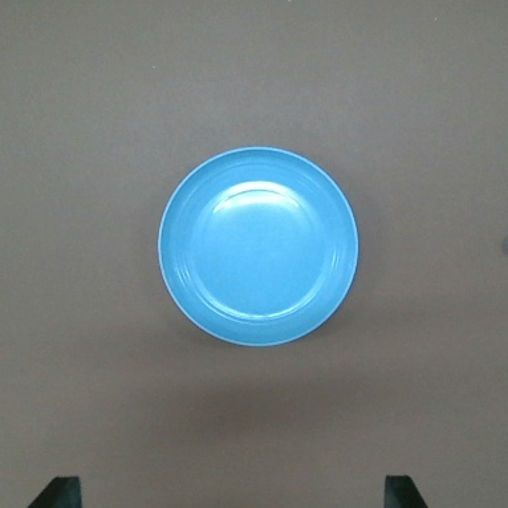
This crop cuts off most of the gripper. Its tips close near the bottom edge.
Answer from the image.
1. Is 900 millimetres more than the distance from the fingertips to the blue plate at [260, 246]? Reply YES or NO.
YES
